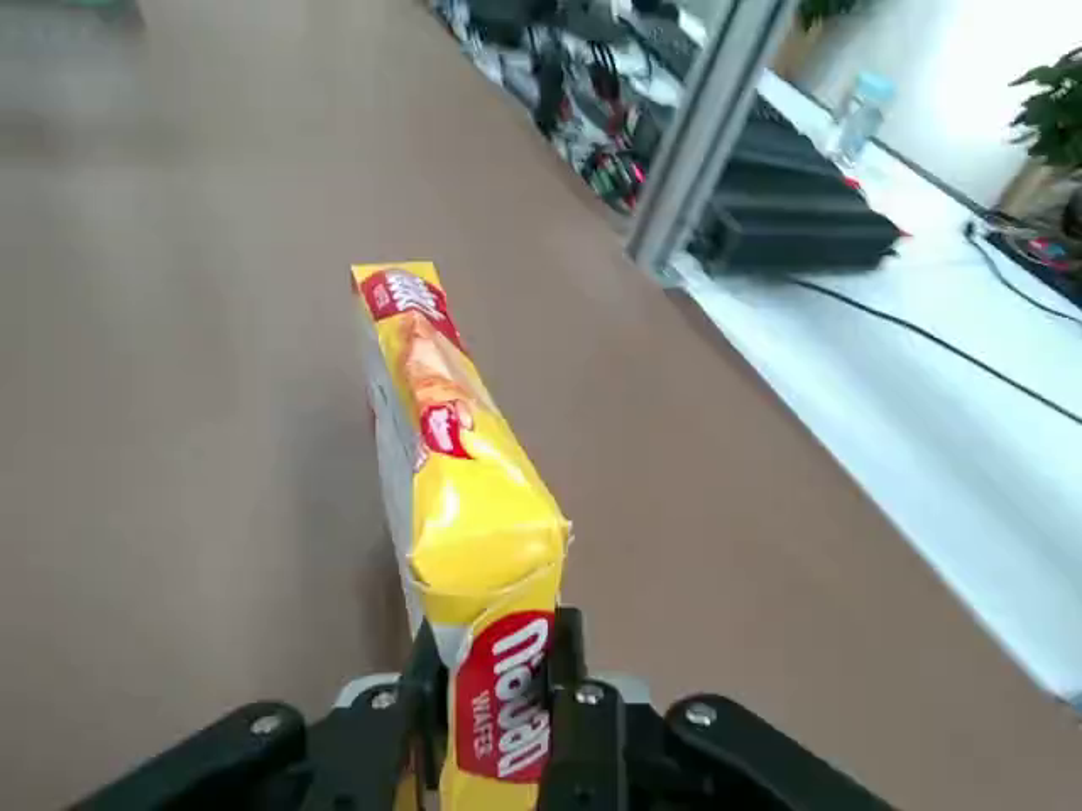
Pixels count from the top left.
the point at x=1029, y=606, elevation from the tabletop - 0.0 inches
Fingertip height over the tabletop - 6.4 inches
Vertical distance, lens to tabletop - 12.2 inches
